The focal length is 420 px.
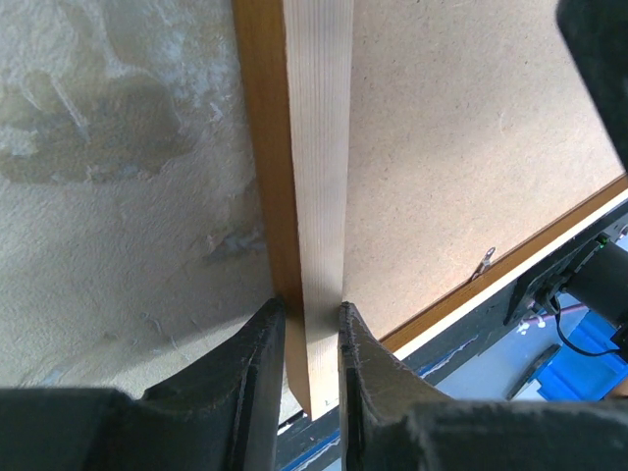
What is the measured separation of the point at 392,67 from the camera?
0.106 meters

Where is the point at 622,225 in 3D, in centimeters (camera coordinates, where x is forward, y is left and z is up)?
(40.8, -31.3, 1.0)

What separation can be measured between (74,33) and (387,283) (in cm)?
14.3

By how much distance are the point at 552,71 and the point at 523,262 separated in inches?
5.57

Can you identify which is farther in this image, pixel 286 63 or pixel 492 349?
pixel 492 349

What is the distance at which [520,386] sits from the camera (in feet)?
2.524

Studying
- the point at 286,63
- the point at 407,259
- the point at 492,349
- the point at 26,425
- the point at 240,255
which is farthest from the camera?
the point at 492,349

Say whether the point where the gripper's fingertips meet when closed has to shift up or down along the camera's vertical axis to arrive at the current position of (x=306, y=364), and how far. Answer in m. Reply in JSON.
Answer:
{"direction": "down", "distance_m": 0.022}

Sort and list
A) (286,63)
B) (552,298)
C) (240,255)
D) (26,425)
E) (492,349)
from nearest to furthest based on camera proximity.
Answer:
(26,425) → (286,63) → (240,255) → (552,298) → (492,349)

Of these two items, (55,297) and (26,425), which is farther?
(55,297)

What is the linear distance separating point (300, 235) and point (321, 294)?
29 mm

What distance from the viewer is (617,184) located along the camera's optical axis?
0.912 feet

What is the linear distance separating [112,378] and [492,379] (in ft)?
1.764

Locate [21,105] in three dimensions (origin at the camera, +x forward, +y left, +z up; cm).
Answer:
(7.4, 5.0, 2.2)

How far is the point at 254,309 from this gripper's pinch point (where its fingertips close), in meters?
0.020

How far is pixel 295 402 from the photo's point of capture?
0.216 metres

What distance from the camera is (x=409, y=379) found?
0.264 ft

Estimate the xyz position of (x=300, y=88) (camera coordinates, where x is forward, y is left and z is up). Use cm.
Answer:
(8.2, 0.2, 2.8)

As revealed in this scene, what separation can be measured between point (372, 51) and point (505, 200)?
12.7 cm

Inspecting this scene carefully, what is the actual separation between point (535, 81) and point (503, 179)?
0.154 feet

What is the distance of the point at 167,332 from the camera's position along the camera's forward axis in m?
0.129

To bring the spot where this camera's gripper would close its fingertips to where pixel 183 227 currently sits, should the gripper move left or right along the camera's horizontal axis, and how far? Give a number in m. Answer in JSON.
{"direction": "left", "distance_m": 0.032}

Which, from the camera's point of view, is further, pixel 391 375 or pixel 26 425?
pixel 391 375

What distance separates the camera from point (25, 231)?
3.42 inches

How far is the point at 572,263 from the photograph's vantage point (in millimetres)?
371

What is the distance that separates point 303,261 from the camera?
4.55 inches

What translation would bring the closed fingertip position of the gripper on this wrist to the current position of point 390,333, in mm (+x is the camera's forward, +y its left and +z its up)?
(76, -42, -27)
